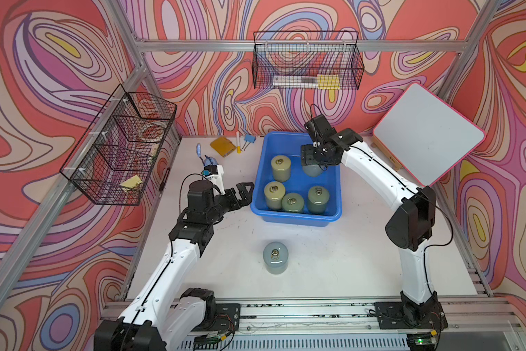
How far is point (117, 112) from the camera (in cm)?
78.7
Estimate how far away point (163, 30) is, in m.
0.89
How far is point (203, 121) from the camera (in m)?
1.20
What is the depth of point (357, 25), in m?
0.89
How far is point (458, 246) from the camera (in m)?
0.91
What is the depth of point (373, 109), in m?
1.16
